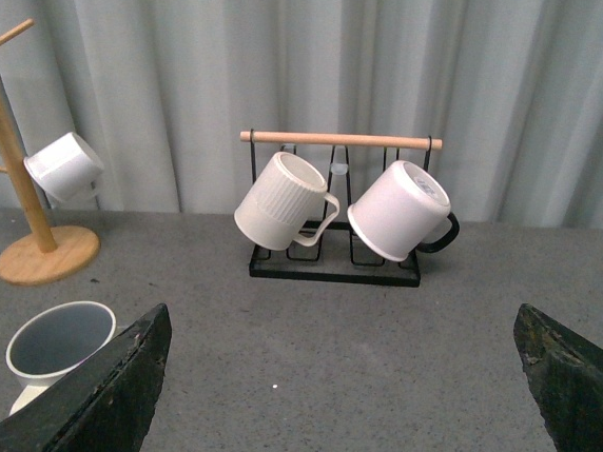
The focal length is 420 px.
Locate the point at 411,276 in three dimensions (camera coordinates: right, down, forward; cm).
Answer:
(14.5, 6.6, 55.3)

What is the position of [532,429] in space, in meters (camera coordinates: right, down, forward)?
(0.206, 0.181, 0.373)

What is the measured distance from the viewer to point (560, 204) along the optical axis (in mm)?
669

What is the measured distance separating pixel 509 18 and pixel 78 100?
0.620 metres

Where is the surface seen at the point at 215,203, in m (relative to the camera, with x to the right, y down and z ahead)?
(-0.143, -0.037, 0.699)

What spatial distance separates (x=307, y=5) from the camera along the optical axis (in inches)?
21.53

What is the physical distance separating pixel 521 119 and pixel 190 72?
0.487 meters

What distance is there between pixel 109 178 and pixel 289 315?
389mm

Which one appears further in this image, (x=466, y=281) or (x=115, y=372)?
(x=466, y=281)

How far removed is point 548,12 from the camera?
0.542m

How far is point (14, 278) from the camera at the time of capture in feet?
1.772

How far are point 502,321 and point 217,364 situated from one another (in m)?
0.326

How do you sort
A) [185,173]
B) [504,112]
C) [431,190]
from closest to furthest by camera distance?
[431,190] → [504,112] → [185,173]

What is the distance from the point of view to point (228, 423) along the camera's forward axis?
378 mm

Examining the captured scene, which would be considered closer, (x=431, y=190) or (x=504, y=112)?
(x=431, y=190)

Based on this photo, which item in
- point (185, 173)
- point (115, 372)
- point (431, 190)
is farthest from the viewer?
point (185, 173)

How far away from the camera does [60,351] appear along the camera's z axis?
1.213 ft

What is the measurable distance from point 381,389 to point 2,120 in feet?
1.685

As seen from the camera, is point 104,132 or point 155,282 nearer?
point 155,282

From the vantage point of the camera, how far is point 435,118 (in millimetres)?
633

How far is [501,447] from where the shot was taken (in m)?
0.360

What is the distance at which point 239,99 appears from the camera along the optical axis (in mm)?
593

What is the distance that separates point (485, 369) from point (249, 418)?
0.796 feet
